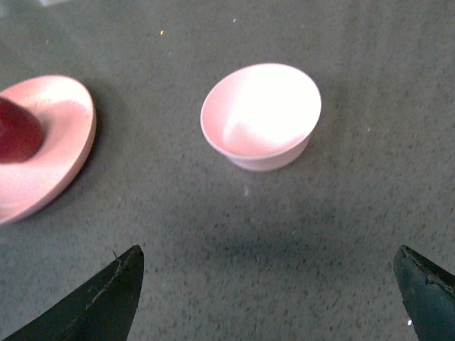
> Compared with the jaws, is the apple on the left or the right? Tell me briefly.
Confirmed: left.
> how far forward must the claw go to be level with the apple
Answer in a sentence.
That'd be 0.27 meters.
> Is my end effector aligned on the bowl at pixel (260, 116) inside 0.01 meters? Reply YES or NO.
NO.
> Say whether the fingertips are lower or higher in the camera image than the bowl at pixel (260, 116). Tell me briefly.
The fingertips are lower in the camera image.
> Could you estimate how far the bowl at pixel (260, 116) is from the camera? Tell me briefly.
0.35 meters.
